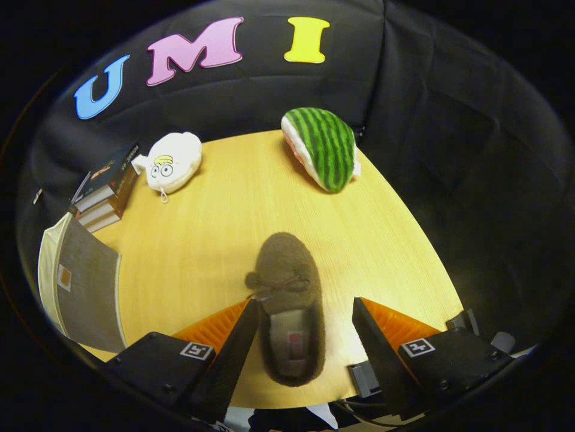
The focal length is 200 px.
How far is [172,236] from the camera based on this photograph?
13.90 inches

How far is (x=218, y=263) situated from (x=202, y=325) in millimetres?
227

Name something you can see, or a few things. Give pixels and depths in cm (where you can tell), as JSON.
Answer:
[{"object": "striped green watermelon cushion", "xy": [323, 147], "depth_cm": 35.8}, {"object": "brown shoe", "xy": [290, 312], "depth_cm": 20.2}, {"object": "white plush toy", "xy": [173, 162], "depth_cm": 39.6}, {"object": "storage box", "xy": [83, 288]}]

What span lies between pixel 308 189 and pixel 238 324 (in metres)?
0.360

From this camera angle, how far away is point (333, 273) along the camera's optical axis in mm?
286

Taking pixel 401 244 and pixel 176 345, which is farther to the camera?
pixel 401 244

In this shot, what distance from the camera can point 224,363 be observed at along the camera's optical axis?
2.44 inches

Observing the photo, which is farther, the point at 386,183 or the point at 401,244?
the point at 386,183

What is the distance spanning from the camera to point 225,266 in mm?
309

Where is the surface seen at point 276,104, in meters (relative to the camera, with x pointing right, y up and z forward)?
(-0.057, 0.516, 0.678)

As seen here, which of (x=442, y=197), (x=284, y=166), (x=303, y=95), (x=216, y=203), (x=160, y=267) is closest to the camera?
(x=160, y=267)

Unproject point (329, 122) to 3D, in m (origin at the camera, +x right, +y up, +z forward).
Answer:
(0.085, 0.232, 0.370)

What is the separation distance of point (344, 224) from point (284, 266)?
6.77 inches

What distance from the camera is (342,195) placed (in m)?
0.404

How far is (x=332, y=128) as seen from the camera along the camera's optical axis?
0.364 metres

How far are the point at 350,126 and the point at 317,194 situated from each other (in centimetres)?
68.9

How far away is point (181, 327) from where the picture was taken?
233 mm

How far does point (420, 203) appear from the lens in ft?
2.303
